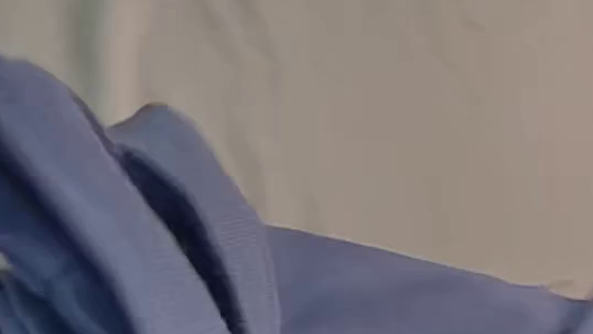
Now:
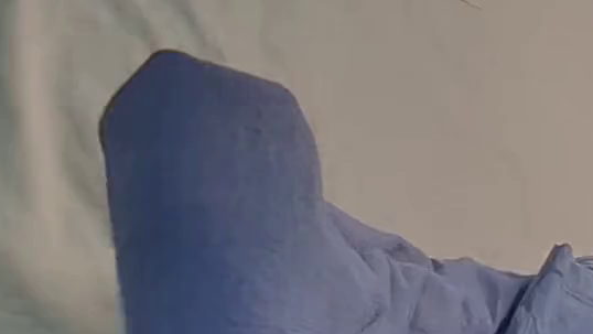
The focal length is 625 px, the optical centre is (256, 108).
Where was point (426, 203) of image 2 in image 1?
[427, 207]
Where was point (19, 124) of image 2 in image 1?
[107, 92]
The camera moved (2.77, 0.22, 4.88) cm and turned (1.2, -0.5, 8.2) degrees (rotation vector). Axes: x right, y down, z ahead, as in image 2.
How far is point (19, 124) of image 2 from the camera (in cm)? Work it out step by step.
Match in image 1: (107, 92)
Lens distortion: too large to triangulate
Estimated depth ≈ 23.8 cm
